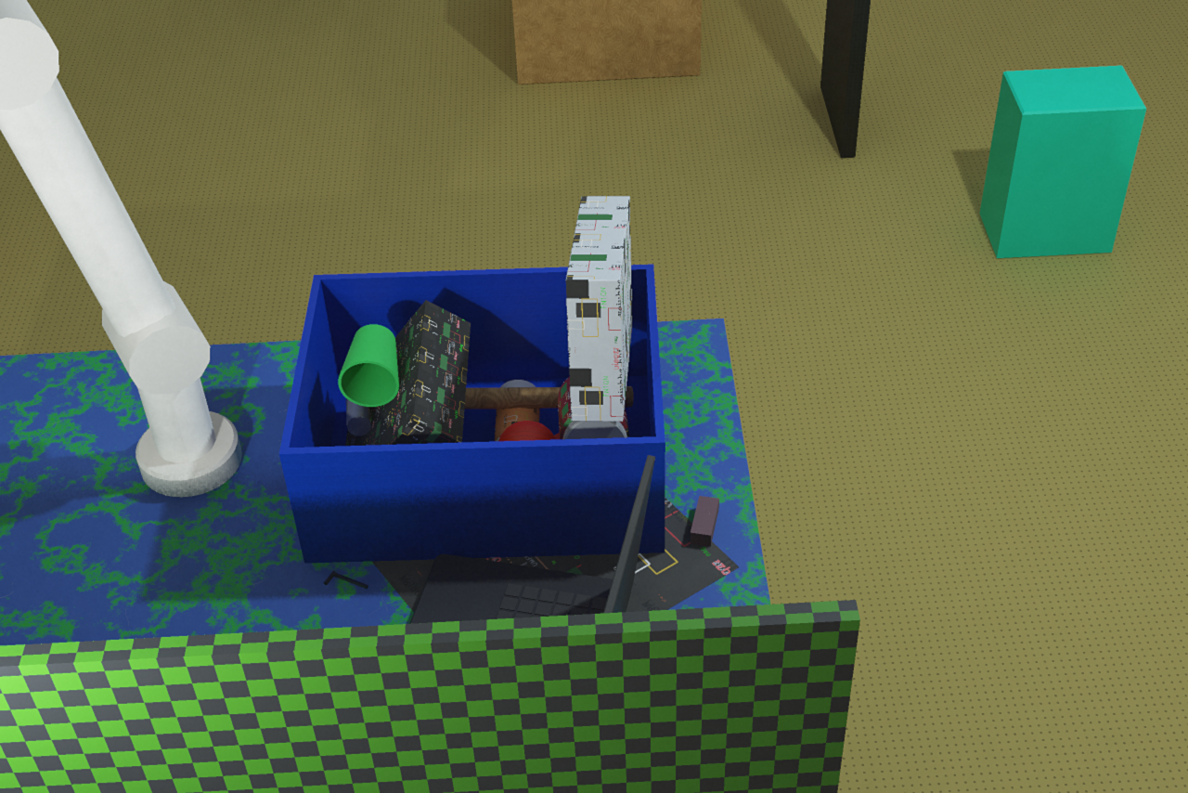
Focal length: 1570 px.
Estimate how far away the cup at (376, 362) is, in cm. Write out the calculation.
True span ≈ 9.0 cm
Edges: (360, 405), (389, 330)
Apparent span = √((389 - 360)² + (405 - 330)²) = 80 px
Depth = focal length × true span / apparent span = 1570 × 9.0 / 80 = 176.6 cm
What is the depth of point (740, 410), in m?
2.851
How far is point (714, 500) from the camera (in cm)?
176.4
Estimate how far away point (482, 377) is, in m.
1.944
